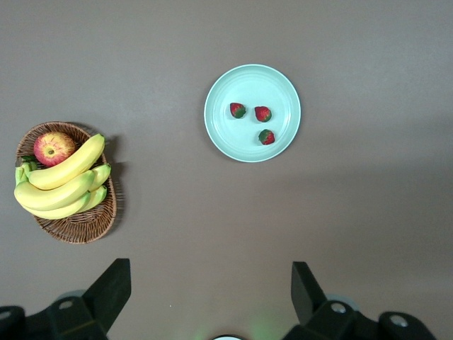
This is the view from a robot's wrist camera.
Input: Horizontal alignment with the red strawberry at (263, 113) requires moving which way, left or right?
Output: Confirmed: right.
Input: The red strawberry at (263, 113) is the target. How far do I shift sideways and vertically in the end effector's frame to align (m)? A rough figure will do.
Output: It's 0.08 m right and 0.15 m up in the gripper's frame.
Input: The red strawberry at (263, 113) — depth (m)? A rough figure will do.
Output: 0.56 m from the camera.
